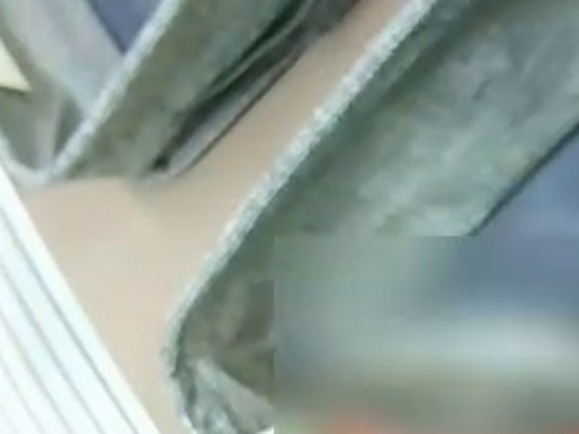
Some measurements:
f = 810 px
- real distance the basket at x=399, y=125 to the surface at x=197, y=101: 0.108 m
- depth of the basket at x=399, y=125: 0.272 m
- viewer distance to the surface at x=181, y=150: 0.381 m
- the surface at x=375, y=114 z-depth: 0.259 m
